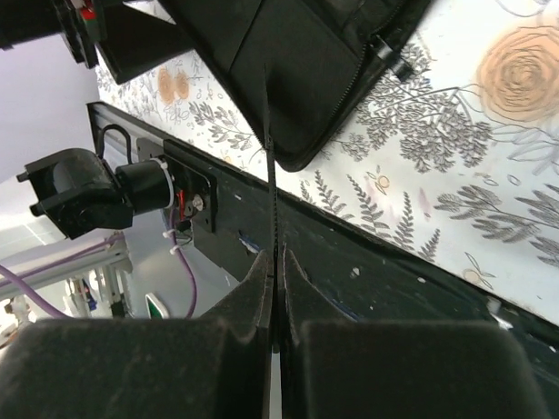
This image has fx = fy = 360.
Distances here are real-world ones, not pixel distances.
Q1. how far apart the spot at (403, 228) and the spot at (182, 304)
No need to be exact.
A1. 44 cm.

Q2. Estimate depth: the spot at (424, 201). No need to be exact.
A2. 20 cm.

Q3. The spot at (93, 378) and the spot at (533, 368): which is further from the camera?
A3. The spot at (533, 368).

